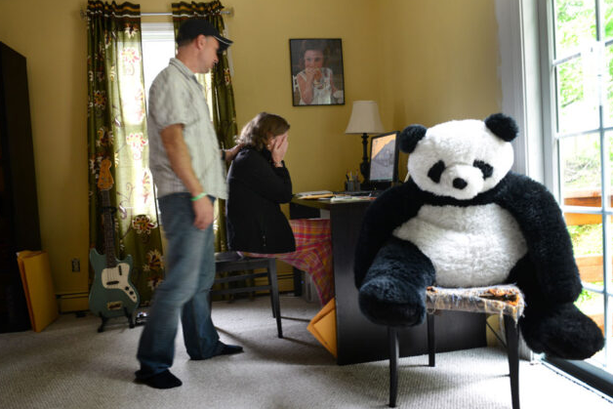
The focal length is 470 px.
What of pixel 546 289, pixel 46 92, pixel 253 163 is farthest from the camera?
pixel 46 92

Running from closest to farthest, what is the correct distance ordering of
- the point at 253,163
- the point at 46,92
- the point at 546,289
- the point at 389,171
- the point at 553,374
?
the point at 546,289 < the point at 553,374 < the point at 253,163 < the point at 389,171 < the point at 46,92

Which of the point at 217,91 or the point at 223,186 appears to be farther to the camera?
the point at 217,91

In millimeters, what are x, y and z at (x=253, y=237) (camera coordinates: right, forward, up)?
(-245, 2172, -153)

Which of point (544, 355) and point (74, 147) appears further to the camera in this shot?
point (74, 147)

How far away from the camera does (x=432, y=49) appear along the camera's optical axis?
8.05ft

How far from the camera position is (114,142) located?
3.05 meters

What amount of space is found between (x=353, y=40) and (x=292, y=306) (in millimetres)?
1894

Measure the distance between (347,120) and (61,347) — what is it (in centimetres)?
226

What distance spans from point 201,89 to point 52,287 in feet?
6.41

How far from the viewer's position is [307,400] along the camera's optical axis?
64.2 inches

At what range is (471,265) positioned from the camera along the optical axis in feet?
4.68

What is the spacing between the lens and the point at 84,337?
254 cm

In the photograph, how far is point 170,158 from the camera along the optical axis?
5.41ft

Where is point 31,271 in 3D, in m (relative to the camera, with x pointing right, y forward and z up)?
(-1.59, 2.72, -0.39)

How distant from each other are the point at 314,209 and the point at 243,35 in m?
1.29

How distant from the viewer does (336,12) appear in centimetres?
331

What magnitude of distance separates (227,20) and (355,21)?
897 millimetres

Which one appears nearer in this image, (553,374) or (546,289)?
(546,289)

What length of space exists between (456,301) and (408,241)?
0.23 metres

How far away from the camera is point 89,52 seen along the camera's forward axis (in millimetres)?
3006

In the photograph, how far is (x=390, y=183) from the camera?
259 centimetres

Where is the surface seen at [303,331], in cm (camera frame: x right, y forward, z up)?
(-2, 241, -65)
